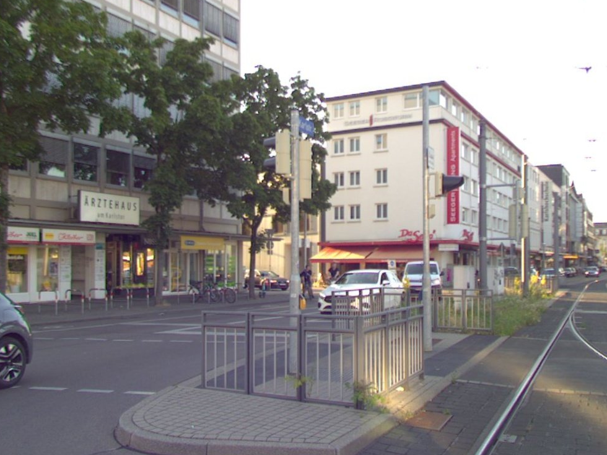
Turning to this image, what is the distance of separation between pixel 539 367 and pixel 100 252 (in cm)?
2197

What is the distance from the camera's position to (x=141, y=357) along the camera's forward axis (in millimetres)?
10771

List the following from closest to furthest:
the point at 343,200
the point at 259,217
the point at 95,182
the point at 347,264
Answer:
the point at 95,182 < the point at 259,217 < the point at 347,264 < the point at 343,200

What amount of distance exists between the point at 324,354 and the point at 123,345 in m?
4.92

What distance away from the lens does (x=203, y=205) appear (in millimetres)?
28468

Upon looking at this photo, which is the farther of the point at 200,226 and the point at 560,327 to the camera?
the point at 200,226

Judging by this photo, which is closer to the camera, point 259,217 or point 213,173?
point 213,173

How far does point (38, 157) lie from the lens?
21.7 meters

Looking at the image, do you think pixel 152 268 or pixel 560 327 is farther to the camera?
pixel 152 268

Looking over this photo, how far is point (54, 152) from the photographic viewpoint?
84.0 feet

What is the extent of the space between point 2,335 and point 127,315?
15.6 metres

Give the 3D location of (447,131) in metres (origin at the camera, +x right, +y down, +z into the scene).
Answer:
(11.69, -7.56, 50.95)

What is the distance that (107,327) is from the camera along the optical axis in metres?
18.6

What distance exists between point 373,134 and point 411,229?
8.38 metres

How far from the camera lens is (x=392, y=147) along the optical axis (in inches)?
2021

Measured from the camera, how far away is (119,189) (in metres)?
34.8

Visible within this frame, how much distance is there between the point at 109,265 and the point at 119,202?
14.9ft

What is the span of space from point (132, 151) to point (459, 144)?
93.7 ft

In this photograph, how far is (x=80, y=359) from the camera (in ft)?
35.0

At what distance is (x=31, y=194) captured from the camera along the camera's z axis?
970 inches

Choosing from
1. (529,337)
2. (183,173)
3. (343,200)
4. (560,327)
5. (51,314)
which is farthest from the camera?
(343,200)

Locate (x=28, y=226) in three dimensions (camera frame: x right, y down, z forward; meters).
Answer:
(-10.00, -0.04, 22.21)

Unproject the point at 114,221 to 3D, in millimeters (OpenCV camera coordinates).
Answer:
(-8069, -245, 26265)
